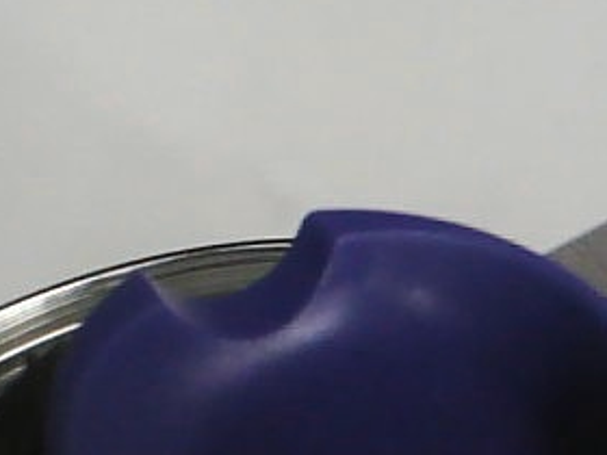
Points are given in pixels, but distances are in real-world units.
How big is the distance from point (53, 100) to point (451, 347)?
272mm

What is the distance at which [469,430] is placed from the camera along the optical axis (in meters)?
0.113

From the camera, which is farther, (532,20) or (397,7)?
(532,20)

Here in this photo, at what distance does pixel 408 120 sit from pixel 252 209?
85mm

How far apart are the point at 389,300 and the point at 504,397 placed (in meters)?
0.017

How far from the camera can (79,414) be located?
0.331 feet

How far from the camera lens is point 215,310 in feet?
0.395

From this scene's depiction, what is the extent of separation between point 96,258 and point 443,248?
29.5cm

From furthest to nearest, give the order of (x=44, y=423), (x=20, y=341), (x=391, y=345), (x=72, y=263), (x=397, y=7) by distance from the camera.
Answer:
(x=397, y=7)
(x=72, y=263)
(x=20, y=341)
(x=391, y=345)
(x=44, y=423)

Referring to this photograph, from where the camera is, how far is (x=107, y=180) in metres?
0.393

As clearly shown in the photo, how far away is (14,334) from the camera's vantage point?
179mm

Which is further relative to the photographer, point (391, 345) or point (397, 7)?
point (397, 7)

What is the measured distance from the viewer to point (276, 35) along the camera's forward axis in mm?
409

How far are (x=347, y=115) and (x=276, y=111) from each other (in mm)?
39

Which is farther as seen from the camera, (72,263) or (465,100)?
(465,100)

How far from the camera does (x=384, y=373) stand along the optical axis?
0.117 meters

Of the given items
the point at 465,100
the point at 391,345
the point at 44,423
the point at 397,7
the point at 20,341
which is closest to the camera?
the point at 44,423

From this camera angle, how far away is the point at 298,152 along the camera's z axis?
44.3 cm

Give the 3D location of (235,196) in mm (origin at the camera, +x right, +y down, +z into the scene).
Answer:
(-27, -13, 433)

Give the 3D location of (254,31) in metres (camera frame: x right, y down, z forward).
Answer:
(-0.019, -0.075, 0.403)

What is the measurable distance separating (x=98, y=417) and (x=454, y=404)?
0.037 metres

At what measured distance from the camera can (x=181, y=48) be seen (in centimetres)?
38.7

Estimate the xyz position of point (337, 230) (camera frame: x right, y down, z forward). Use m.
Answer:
(0.004, 0.000, 0.127)
